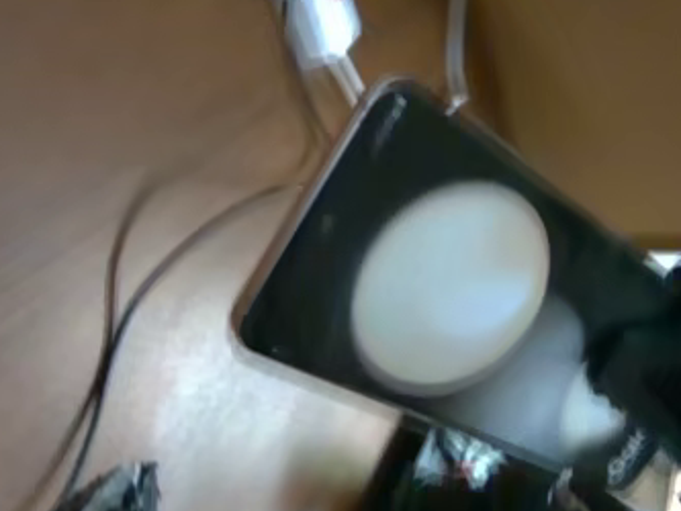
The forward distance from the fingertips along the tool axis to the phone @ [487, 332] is 8 cm.
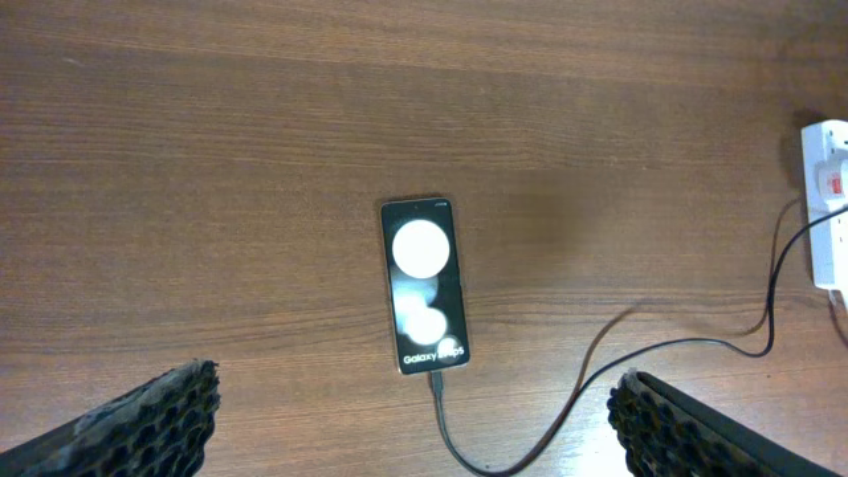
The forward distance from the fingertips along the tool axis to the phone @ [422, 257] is 30 cm.
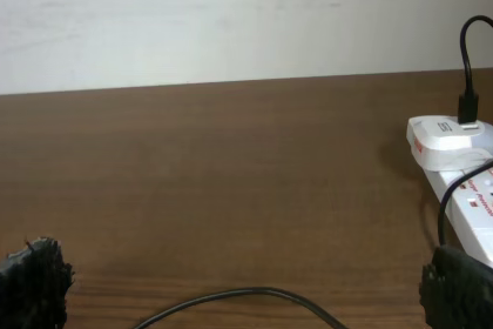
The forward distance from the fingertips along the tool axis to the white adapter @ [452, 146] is 26 cm.
